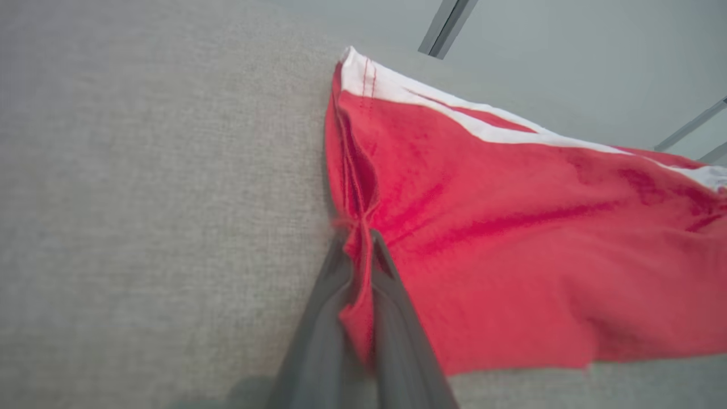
The depth of the spot at pixel [122, 49] is 12.3 cm.
In camera coordinates, the spot at pixel [242, 61] has a depth of 14.9 cm.
The camera sees the spot at pixel [312, 161] at a depth of 12.4 cm.
The spot at pixel [595, 203] sits 16.8 cm from the camera.
The spot at pixel [122, 49] and the spot at pixel [242, 61] are 5.3 cm apart.
Judging by eye, the spot at pixel [145, 318] is 7.3 cm from the camera.
The distance from the spot at pixel [145, 318] to the spot at pixel [312, 161] is 8.1 cm.
The spot at pixel [265, 134] lies at roughly 12.3 cm from the camera.
